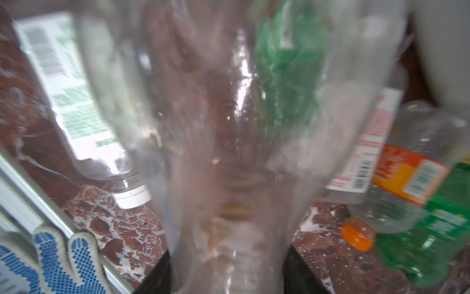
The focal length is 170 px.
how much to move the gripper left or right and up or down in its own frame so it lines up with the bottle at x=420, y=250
Move 0.211 m right and 0.087 m down.
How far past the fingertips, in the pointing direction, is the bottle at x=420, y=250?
0.051 m.
